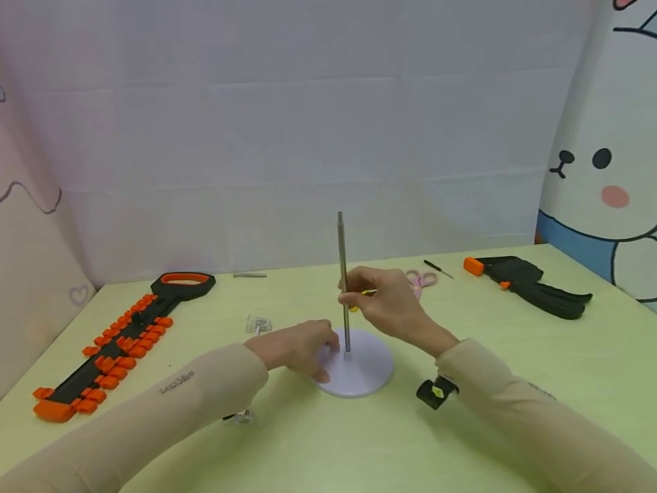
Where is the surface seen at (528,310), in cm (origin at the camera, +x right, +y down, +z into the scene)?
(32.5, 11.5, 54.8)

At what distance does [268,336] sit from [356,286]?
12.5cm

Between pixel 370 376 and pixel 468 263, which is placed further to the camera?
pixel 468 263

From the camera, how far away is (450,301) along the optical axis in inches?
22.80

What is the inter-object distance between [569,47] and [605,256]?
41.2cm

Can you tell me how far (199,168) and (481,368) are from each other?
55.9 centimetres

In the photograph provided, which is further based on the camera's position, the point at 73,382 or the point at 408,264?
the point at 408,264

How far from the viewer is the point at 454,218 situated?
0.702 metres

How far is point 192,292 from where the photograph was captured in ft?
2.129

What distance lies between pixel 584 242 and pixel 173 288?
0.812 meters

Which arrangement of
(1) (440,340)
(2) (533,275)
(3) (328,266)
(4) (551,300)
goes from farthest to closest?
(3) (328,266) → (2) (533,275) → (4) (551,300) → (1) (440,340)

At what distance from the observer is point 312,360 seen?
402mm

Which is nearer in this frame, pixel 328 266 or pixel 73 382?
pixel 73 382

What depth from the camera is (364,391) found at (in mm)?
432

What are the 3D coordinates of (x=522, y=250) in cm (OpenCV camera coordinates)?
(42.0, 1.0, 73.0)

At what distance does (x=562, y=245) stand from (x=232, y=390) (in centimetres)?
71.5

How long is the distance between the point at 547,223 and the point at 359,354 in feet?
1.816

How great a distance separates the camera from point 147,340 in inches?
20.65

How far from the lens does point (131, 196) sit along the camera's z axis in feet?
1.995

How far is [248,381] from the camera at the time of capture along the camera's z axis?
32.2cm

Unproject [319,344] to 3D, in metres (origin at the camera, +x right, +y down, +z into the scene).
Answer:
(-0.012, 0.136, 0.410)

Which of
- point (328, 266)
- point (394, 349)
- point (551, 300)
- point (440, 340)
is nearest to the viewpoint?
point (440, 340)

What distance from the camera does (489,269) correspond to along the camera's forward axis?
64.3 cm
